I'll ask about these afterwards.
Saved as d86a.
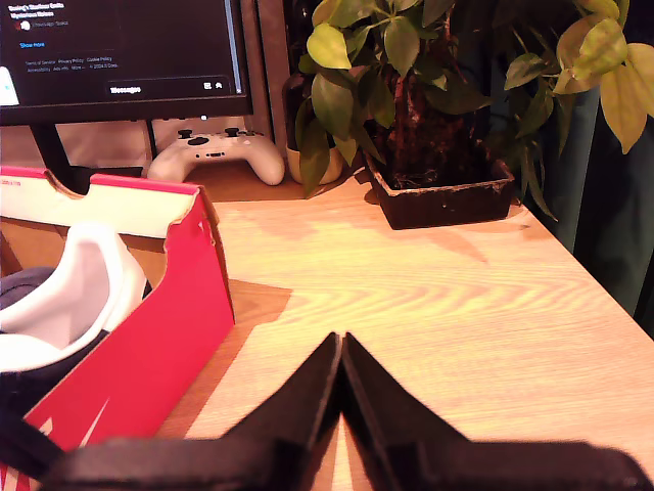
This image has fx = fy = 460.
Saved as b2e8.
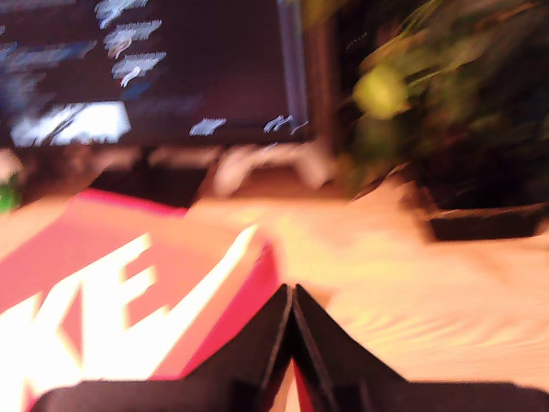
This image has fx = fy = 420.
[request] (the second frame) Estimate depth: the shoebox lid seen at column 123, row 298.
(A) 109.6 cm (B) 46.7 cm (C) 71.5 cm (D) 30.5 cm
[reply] (D) 30.5 cm
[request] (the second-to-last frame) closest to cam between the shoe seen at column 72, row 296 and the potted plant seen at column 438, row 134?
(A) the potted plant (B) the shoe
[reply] (B) the shoe
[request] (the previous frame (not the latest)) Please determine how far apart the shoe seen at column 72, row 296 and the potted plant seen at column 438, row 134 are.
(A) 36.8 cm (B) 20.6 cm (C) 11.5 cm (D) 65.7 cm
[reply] (A) 36.8 cm
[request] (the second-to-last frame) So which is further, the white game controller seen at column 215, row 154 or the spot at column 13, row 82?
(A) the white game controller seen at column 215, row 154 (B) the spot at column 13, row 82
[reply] (A) the white game controller seen at column 215, row 154
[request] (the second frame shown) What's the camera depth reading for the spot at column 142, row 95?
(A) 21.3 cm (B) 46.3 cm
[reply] (B) 46.3 cm
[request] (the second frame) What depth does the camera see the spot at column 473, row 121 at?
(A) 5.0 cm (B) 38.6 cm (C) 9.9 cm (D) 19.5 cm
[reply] (B) 38.6 cm
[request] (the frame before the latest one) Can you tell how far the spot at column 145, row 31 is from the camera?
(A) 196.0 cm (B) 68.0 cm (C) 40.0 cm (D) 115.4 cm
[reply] (C) 40.0 cm
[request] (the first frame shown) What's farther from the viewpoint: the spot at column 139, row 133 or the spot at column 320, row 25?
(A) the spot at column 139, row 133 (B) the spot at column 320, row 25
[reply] (A) the spot at column 139, row 133
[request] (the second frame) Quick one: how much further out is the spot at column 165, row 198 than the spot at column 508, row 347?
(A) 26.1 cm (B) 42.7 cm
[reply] (A) 26.1 cm
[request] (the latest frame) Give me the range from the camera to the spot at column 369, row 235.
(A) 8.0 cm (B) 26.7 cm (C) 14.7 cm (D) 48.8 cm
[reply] (D) 48.8 cm
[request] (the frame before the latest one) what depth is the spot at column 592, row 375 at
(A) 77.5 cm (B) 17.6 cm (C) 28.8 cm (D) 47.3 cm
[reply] (C) 28.8 cm
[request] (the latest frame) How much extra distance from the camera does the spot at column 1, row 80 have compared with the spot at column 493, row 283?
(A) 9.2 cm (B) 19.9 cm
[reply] (A) 9.2 cm
